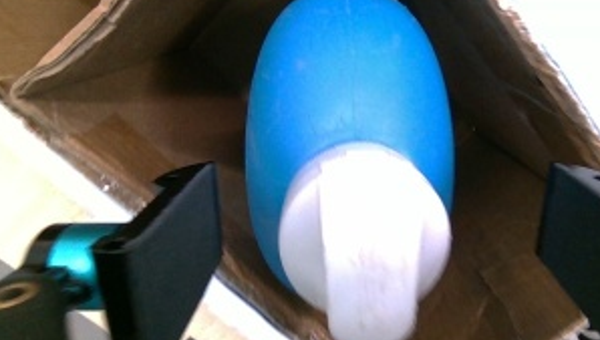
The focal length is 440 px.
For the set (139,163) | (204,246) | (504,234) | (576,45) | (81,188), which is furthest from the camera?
(81,188)

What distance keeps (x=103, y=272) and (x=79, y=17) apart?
0.435 feet

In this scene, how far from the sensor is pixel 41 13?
146 mm

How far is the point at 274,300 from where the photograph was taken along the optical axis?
4.83 inches

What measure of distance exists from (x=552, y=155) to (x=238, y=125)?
143 millimetres

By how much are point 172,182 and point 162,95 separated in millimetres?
86

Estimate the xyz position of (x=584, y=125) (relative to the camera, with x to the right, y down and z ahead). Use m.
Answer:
(0.070, -0.011, 0.100)

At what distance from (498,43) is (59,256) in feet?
0.348

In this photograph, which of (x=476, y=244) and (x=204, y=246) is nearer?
(x=204, y=246)

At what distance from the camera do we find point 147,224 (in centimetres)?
7.3

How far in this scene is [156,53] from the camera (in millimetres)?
184

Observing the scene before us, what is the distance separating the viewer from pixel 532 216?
157 millimetres

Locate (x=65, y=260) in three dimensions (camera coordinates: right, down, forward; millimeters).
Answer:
(-39, 15, 77)

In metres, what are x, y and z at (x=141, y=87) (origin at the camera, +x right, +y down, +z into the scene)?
(-0.055, -0.029, 0.159)

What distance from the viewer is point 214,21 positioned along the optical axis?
25.4 cm

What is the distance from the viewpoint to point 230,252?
121mm

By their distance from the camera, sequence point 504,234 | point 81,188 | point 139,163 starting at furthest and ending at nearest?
point 81,188, point 504,234, point 139,163

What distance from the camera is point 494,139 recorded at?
191mm

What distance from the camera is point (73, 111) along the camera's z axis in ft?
0.376

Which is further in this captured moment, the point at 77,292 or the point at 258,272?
the point at 258,272

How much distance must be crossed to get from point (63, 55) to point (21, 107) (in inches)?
0.59

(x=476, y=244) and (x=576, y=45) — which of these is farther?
(x=576, y=45)

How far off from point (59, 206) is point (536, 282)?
0.974ft
